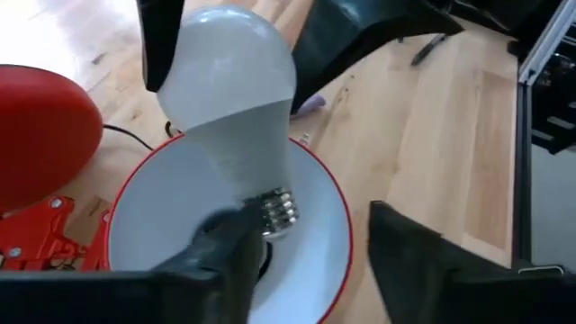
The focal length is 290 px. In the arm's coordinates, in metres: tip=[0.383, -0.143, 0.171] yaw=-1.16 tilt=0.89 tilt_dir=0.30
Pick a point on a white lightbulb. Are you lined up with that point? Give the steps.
White lightbulb: at (227, 91)
Spot straight below the gripper: (290, 261)
Error right in the picture ≈ -0.037 m
Error up in the picture ≈ 0.040 m
Picture right, in the arm's axes = (cos(yaw), sin(yaw)) = (cos(-1.16), sin(-1.16)) = (0.399, -0.917)
Picture up, in the arm's axes = (-sin(yaw), cos(yaw)) = (0.917, 0.399)
Move = error right * picture right + error up * picture up = -0.037 * (0.399, -0.917) + 0.040 * (0.917, 0.399) = (0.022, 0.050) m
Target = tip + move = (0.383, -0.143) + (0.022, 0.050) = (0.405, -0.093) m
Distance to move = sqrt(0.022^2 + 0.050^2) = 0.055 m
Lined up (within 0.02 m)? 0.055 >= 0.02, so no
